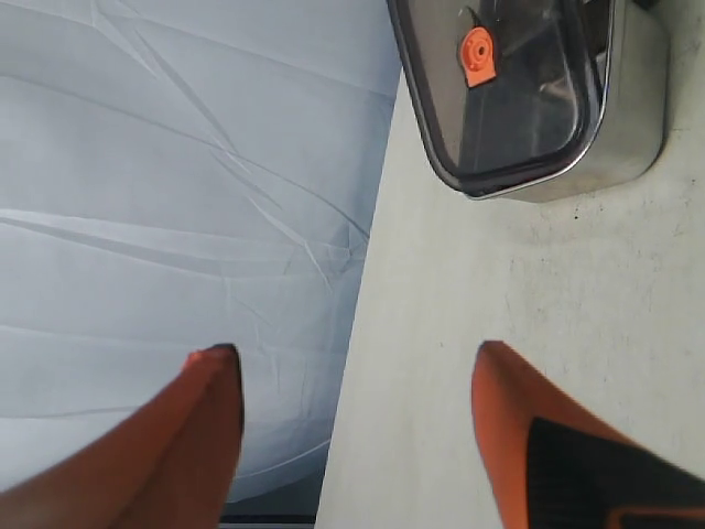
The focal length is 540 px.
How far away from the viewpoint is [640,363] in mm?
323

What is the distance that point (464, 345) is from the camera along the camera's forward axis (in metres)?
0.493

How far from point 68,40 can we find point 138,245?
262 mm

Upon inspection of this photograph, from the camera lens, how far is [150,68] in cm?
70.4

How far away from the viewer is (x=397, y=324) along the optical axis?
62.8 cm

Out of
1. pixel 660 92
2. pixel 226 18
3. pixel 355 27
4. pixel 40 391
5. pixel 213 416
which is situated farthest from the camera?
pixel 355 27

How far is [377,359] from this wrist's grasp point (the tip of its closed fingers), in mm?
552

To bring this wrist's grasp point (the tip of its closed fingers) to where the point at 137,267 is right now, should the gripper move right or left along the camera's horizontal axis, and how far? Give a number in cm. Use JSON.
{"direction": "left", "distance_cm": 27.7}

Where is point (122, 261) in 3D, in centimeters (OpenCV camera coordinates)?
(-29.1, 2.9, 69.5)

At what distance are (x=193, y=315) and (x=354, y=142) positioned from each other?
338mm

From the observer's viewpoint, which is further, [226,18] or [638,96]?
[226,18]

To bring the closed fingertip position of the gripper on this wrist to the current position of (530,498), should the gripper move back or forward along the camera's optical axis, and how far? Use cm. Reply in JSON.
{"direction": "back", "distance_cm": 3.2}

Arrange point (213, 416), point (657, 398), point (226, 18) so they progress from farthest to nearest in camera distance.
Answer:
point (226, 18)
point (657, 398)
point (213, 416)

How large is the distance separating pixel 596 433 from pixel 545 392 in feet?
0.042

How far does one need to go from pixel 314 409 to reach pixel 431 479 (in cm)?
32.3

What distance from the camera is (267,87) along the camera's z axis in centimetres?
76.0

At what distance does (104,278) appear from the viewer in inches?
27.03

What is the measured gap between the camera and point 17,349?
0.649m

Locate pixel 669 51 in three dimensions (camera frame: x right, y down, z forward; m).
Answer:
(0.200, -0.118, 0.345)

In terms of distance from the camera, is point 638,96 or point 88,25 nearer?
point 638,96

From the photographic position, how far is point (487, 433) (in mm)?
109

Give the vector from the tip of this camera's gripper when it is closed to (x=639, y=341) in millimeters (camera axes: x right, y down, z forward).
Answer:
(170, 29, 207)

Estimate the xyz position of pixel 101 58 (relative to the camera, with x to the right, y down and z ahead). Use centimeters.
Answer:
(-31.1, -22.5, 68.3)

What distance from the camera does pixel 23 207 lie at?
0.651m

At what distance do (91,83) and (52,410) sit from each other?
1.322 ft

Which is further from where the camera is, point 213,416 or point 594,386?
point 594,386

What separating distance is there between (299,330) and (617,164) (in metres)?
0.541
